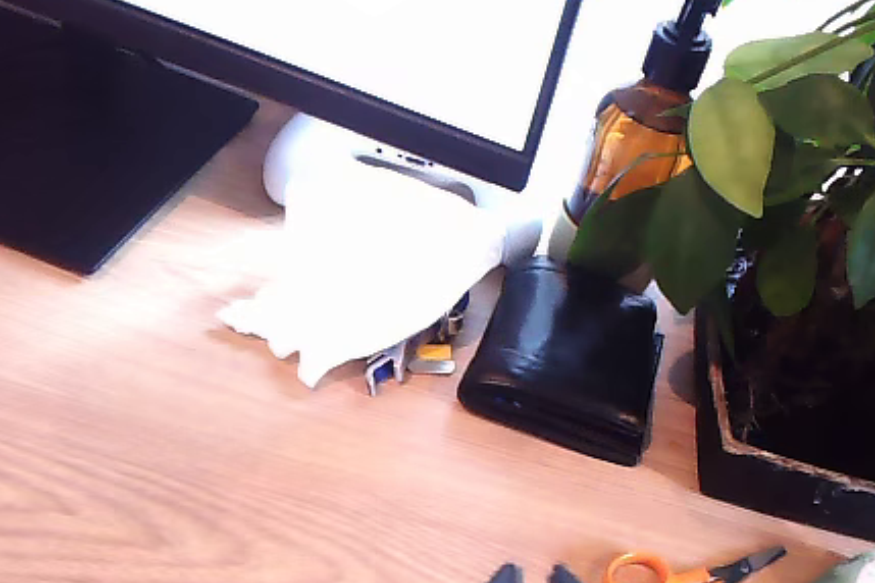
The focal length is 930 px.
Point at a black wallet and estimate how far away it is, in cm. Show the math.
Position in the image: (561, 367)
Opposite edges: (488, 326), (653, 387)
Size in the image = sqrt((653 - 488)**2 + (387 - 326)**2) = 176 px
Real size ~ 8.8 cm
Distance from the camera = focal length * real size / size in the image = 930 * 8.8 / 176 = 46.5 cm
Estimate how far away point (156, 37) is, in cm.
39.9
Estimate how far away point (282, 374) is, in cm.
44.4
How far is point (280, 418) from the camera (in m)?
0.425
